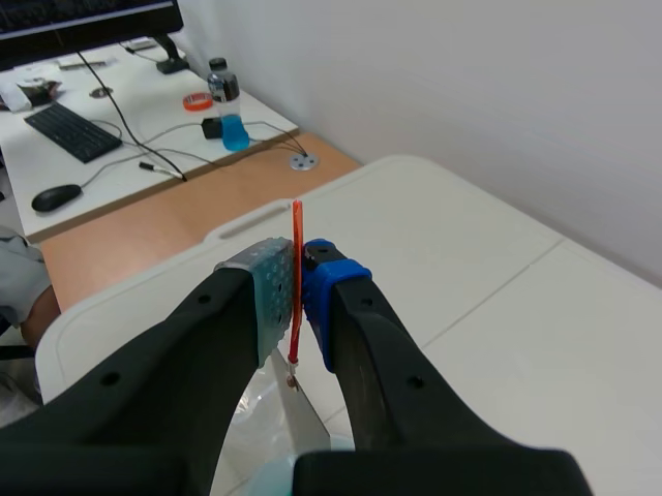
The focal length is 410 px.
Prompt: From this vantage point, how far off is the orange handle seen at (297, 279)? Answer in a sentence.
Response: The range from the camera to the orange handle seen at (297, 279) is 127 mm.

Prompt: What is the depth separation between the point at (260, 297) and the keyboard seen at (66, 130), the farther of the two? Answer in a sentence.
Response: Seen from the camera, the keyboard seen at (66, 130) lies further off than the point at (260, 297) by about 1051 mm.

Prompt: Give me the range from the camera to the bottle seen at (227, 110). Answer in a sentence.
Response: Seen from the camera, the bottle seen at (227, 110) lies at a depth of 1008 mm.

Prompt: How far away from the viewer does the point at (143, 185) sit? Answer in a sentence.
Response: The point at (143, 185) lies at roughly 963 mm from the camera.

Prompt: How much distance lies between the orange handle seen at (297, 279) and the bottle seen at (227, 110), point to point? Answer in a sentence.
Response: A straight line from the orange handle seen at (297, 279) to the bottle seen at (227, 110) would be 983 mm long.

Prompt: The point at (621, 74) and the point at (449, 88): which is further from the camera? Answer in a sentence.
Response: Checking the point at (621, 74) against the point at (449, 88), the farther from the camera turns out to be the point at (449, 88).

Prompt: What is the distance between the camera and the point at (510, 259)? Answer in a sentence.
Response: By my estimate, the point at (510, 259) is 469 mm from the camera.

